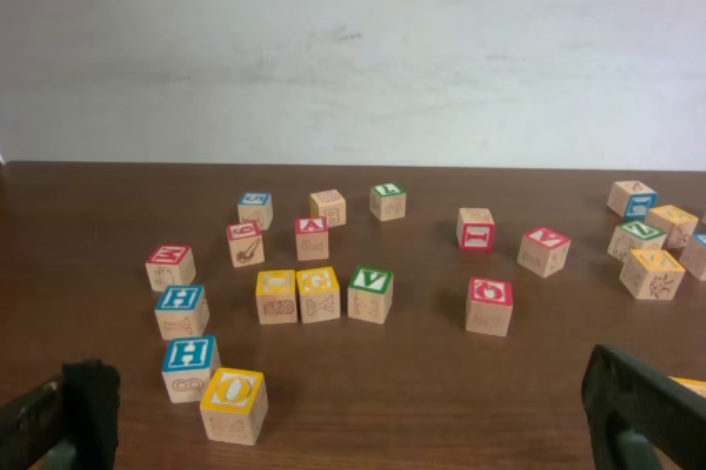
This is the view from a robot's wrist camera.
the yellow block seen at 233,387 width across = 1.2 inches.
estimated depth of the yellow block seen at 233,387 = 10.4 inches.
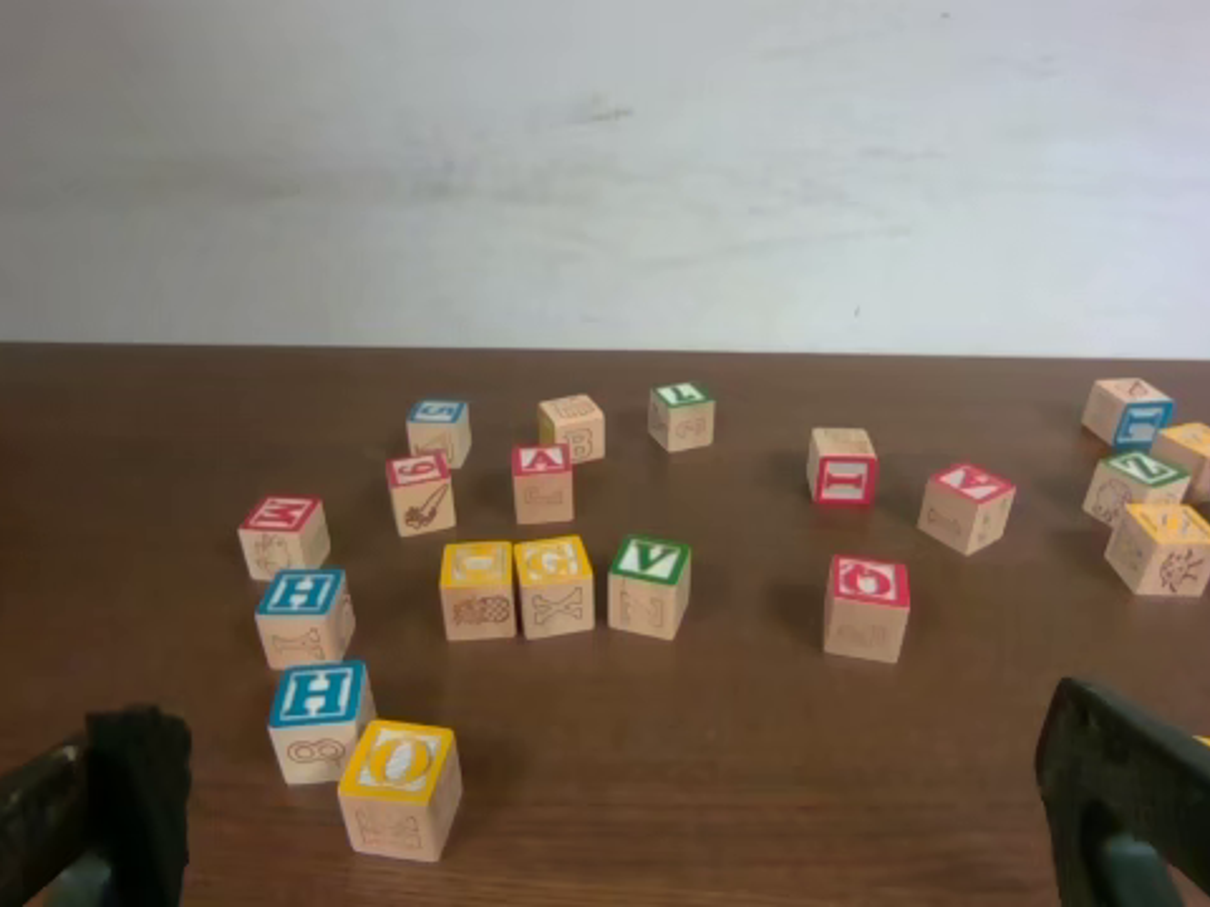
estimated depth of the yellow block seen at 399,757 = 10.4 inches.
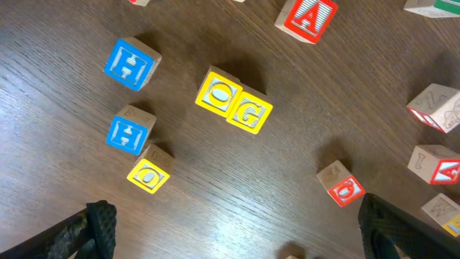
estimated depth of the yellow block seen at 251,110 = 7.9 inches.
